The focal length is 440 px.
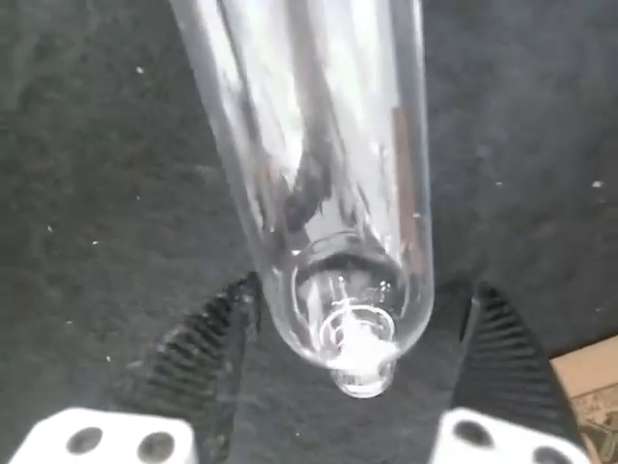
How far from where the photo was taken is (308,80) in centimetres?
9.4

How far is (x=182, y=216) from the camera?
0.407ft

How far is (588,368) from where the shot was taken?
0.474 feet

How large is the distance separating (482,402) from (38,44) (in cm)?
12.2

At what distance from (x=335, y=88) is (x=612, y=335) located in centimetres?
12.3

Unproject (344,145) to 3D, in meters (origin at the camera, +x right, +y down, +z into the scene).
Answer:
(0.009, -0.019, 0.101)

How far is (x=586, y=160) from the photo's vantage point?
0.362ft

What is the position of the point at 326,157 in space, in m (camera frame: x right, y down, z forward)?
(0.005, -0.016, 0.102)

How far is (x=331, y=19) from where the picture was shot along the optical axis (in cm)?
8.9

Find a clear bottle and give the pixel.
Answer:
(319, 174)

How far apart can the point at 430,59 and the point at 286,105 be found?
1.32 inches

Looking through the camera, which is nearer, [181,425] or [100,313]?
[181,425]

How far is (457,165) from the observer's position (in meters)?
0.11

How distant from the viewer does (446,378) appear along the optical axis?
156 mm

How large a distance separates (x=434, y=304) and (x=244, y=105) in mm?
83

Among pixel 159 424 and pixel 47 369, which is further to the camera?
pixel 47 369

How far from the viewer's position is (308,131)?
0.326ft

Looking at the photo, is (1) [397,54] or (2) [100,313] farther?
(2) [100,313]
